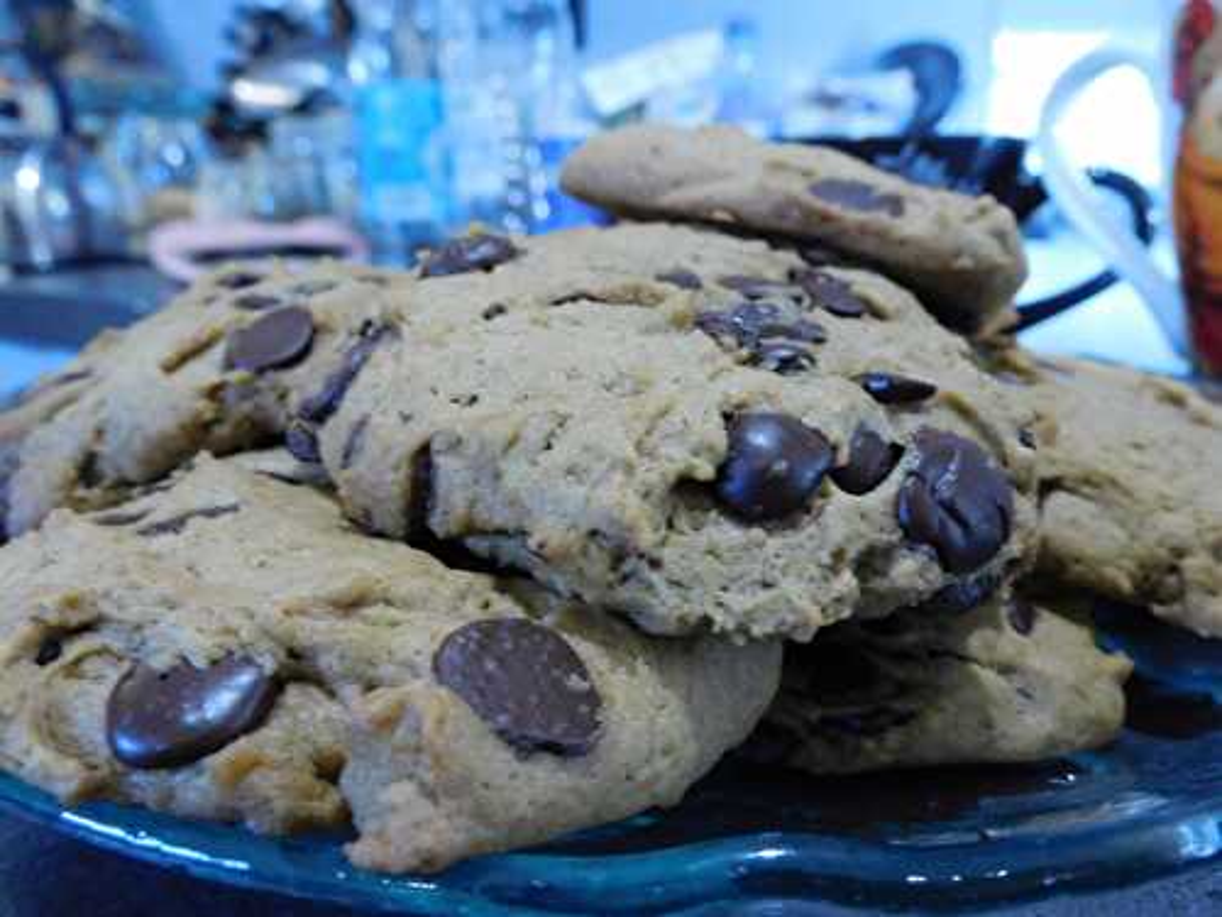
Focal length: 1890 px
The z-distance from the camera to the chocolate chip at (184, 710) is 18.6 centimetres.
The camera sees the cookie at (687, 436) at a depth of 19.2 centimetres.
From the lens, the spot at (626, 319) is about 20.8 centimetres away.
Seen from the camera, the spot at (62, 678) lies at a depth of 19.1 centimetres.
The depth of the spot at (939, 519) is 19.4 centimetres.
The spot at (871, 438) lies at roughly 19.6 centimetres from the camera.
